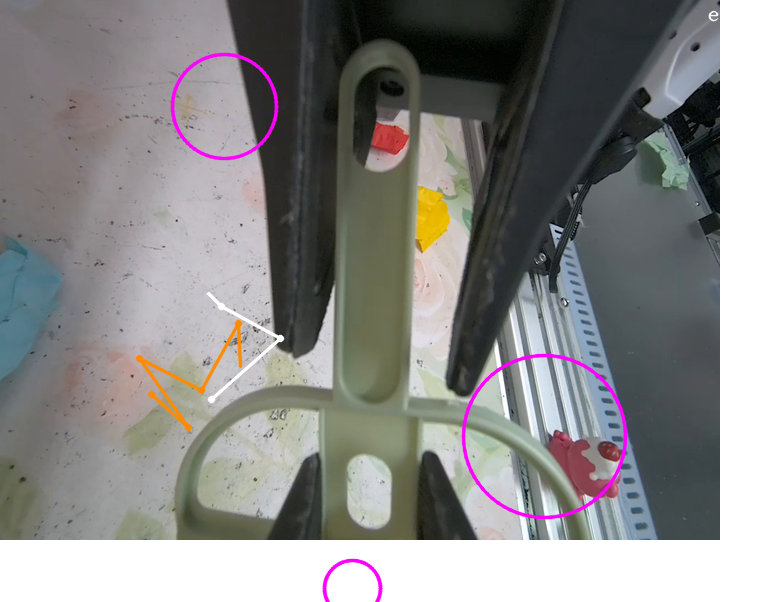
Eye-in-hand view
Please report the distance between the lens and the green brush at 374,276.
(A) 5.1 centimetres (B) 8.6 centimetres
B
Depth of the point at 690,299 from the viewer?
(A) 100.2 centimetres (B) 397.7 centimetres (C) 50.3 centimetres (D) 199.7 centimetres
C
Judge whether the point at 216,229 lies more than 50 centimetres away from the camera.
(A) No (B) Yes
A
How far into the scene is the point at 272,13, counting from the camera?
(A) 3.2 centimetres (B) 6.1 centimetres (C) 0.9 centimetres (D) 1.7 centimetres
B
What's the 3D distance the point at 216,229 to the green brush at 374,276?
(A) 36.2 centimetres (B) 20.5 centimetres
B
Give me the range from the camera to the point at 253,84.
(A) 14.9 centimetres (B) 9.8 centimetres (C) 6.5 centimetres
C
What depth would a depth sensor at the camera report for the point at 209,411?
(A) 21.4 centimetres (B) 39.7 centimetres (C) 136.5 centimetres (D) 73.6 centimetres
A
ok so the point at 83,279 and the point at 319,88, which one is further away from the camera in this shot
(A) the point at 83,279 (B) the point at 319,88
A
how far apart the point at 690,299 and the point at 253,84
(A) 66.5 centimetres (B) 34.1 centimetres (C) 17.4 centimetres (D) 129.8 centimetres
A
